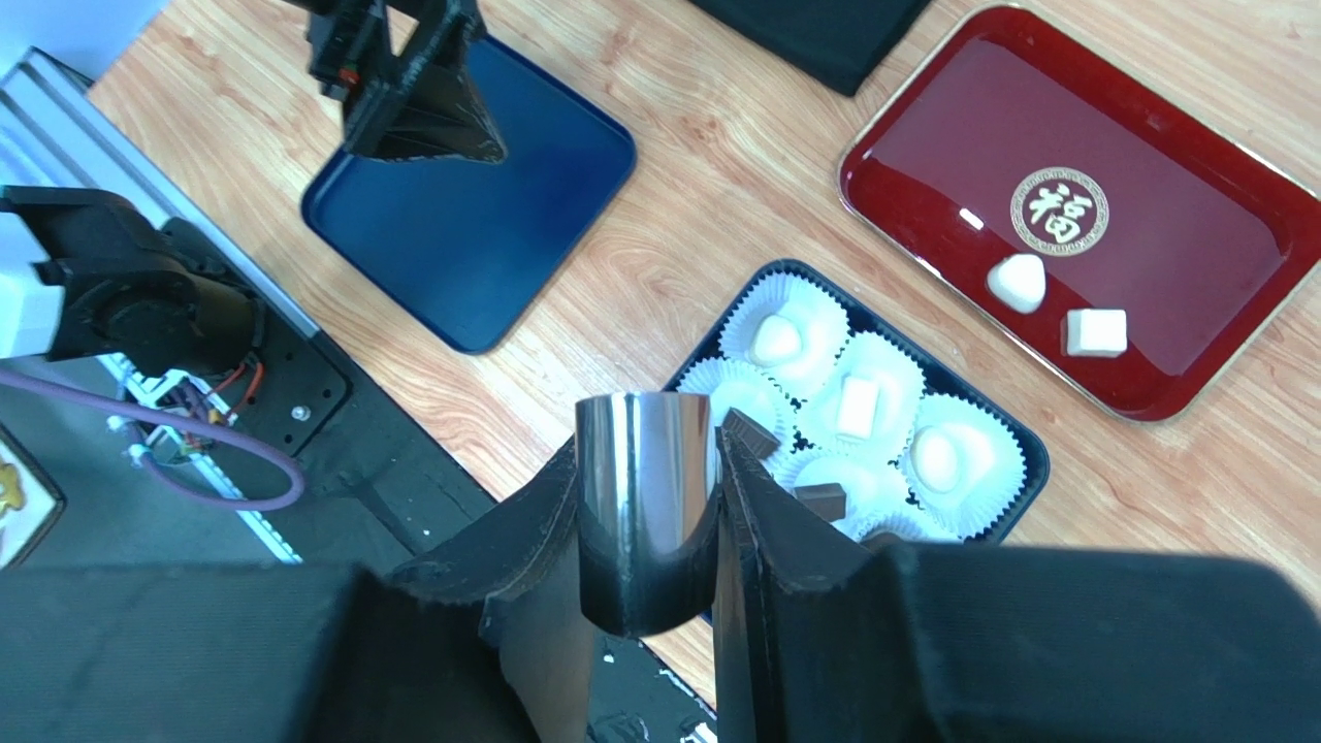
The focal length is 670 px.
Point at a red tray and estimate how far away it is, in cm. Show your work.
Pixel: (1185, 244)
Edges: (914, 74), (1252, 335)
Span in pixels = √((1252 − 914)² + (335 − 74)²) = 427 px
Real span ≈ 24.2 cm
Depth = focal length × real span ÷ span in pixels = 670 × 24.2 ÷ 427 = 38.0 cm
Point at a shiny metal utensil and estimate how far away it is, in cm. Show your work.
Pixel: (644, 442)
Edges: (647, 392), (647, 635)
Span in pixels = 635 − 392 = 243 px
Real span ≈ 4.0 cm
Depth = focal length × real span ÷ span in pixels = 670 × 4.0 ÷ 243 = 11.0 cm
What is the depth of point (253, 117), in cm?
49.7
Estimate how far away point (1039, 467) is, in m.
0.336
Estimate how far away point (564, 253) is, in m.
0.442
